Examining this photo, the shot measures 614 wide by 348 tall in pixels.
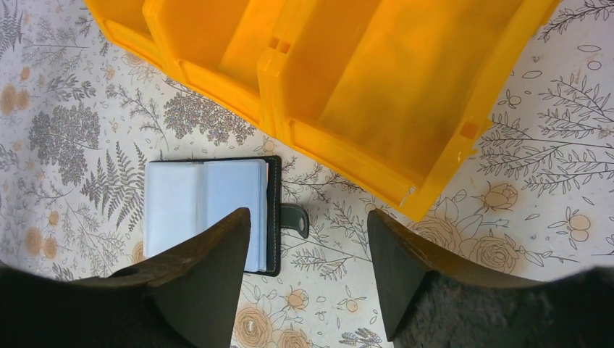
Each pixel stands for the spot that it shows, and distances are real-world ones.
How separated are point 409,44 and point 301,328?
24.3cm

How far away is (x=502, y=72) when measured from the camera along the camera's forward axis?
0.141m

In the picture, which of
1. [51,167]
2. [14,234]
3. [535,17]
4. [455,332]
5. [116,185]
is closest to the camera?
[455,332]

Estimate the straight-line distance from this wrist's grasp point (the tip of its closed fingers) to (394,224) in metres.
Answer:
0.044

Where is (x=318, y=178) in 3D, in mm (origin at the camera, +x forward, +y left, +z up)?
(262, -7, -1)

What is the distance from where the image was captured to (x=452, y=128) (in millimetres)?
221

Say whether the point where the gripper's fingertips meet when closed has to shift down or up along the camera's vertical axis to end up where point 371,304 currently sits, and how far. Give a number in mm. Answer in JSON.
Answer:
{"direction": "down", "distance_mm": 80}

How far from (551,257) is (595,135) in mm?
80

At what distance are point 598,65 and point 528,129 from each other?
52 mm

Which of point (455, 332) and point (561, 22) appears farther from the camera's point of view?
point (561, 22)

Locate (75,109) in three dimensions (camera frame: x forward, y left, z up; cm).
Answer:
(40.0, 30.3, 8.8)

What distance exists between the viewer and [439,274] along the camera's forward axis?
0.074 metres

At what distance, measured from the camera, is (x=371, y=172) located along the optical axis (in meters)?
0.203

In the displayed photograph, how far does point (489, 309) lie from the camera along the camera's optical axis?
4.9 cm

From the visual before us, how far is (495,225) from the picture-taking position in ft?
0.687

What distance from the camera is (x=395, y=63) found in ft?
0.783

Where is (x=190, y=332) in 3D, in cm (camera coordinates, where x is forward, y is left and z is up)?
(7.7, 3.0, -3.8)

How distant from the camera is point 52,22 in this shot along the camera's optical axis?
42.8 centimetres

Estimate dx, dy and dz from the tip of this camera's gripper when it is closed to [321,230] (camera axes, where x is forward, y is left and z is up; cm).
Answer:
(11.0, -1.0, -2.6)

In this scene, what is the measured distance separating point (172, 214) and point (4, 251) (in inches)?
14.01

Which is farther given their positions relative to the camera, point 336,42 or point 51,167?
point 51,167

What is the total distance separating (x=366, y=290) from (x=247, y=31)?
0.251 m

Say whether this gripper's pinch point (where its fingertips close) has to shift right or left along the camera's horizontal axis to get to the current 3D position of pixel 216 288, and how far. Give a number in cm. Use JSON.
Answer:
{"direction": "left", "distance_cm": 2.8}

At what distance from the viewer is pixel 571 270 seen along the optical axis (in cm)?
19.2

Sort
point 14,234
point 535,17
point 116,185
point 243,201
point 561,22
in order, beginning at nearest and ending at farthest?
point 535,17, point 561,22, point 243,201, point 116,185, point 14,234

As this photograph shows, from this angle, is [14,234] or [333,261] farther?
[14,234]

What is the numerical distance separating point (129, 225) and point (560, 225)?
394 millimetres
